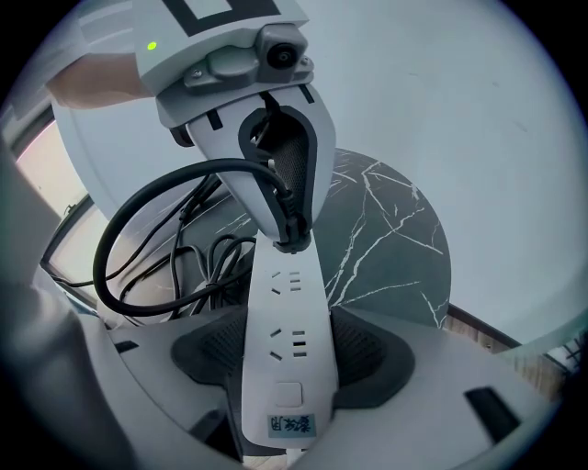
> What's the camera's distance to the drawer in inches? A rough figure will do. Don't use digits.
no drawer visible
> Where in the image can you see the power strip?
[287, 312]
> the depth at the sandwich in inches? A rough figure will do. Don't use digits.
not visible
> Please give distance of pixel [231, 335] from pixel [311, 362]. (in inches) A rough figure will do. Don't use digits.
two inches
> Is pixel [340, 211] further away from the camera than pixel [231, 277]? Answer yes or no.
yes
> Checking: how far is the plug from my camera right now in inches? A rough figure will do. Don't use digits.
four inches
